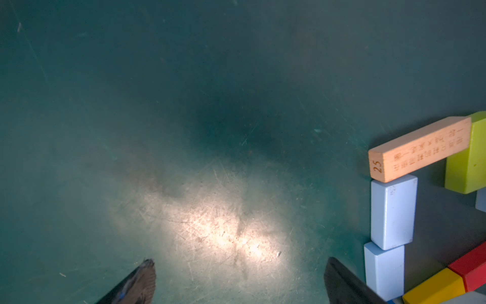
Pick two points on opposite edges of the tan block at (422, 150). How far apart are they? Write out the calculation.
Real size ≈ 2.7 cm
Opposite edges: (414, 131), (428, 164)
Size in pixels = √((428 - 414)² + (164 - 131)²) = 36 px
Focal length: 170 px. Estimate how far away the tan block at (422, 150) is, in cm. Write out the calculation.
Distance = focal length · real size / size in pixels = 170 · 2.7 / 36 = 12.8 cm
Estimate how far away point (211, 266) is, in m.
0.148
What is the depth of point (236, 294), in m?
0.160
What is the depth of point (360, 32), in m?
0.116
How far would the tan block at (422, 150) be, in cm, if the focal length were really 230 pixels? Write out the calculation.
Distance = focal length · real size / size in pixels = 230 · 2.7 / 36 = 17.2 cm
